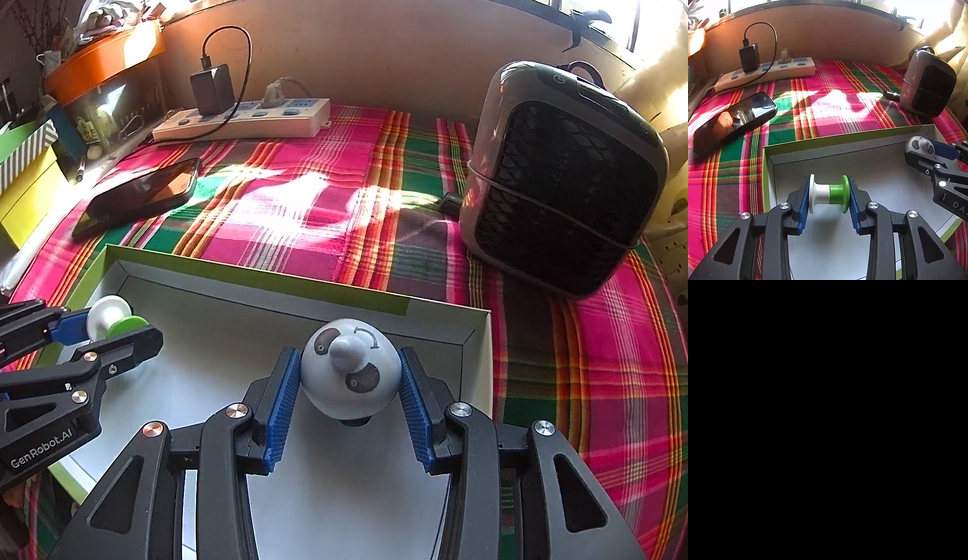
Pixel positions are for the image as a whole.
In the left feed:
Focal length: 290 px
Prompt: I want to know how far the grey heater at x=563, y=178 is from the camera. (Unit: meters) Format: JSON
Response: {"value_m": 0.106}

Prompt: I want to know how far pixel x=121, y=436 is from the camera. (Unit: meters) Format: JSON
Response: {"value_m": 0.109}

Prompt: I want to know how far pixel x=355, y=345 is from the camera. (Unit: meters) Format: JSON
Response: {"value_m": 0.105}

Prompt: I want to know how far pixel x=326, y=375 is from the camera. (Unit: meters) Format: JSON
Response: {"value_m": 0.106}

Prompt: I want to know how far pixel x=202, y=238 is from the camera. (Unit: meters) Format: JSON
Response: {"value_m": 0.197}

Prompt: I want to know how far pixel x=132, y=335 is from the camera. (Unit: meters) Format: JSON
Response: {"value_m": 0.115}

